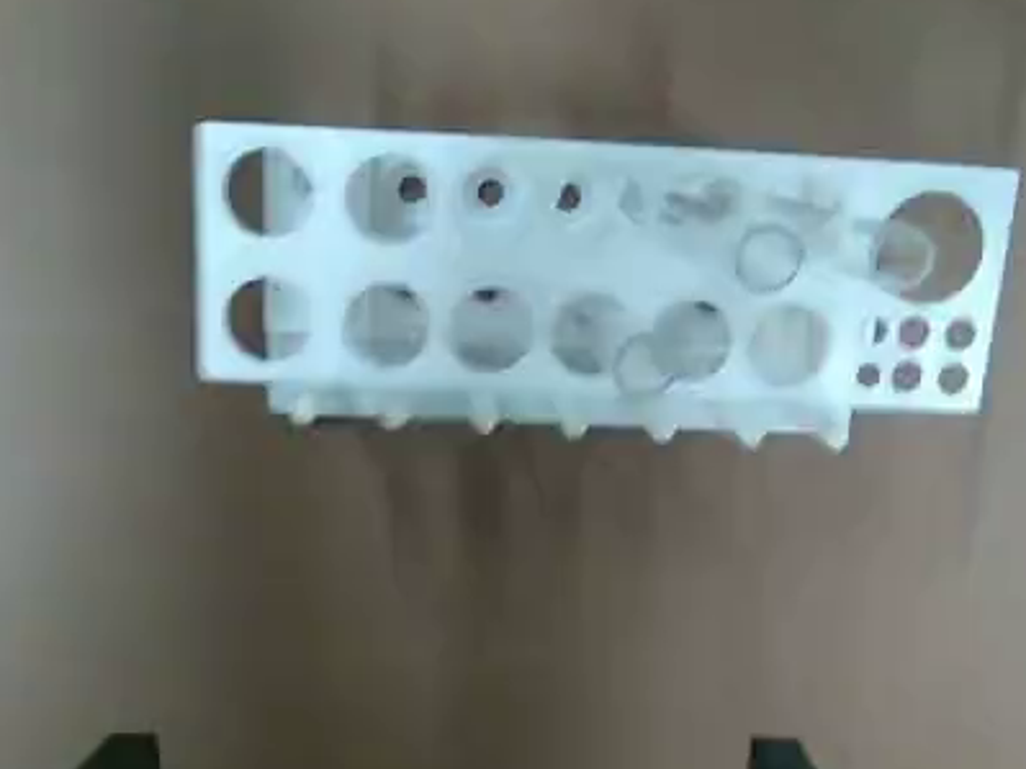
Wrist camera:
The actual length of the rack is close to 223 millimetres.
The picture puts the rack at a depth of 271 millimetres.
